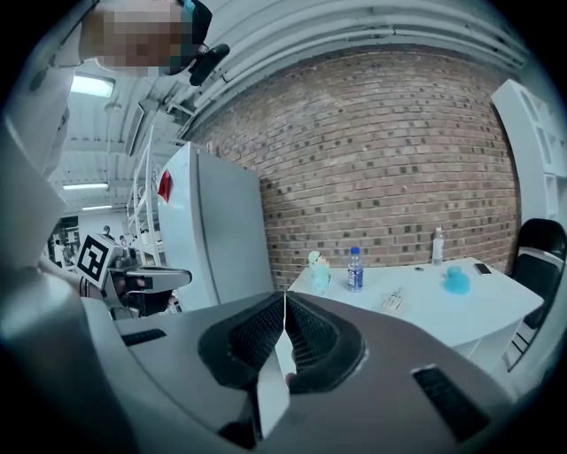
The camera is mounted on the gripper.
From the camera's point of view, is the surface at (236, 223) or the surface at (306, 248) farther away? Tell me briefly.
The surface at (306, 248) is the more distant one.
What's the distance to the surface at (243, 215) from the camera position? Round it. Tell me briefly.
Around 31 in.
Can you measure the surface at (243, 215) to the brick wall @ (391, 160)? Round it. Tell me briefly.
About 37 in, straight-line.
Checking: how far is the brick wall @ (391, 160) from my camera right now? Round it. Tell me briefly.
It's 24 in away.
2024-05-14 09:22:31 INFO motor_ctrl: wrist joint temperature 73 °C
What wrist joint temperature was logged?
The logged wrist joint temperature was 73 °C.
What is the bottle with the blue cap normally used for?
It is normally used for holding a drink such as water.
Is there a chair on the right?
Yes, there is a black chair at the right side.
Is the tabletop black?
No, the tabletop is white.
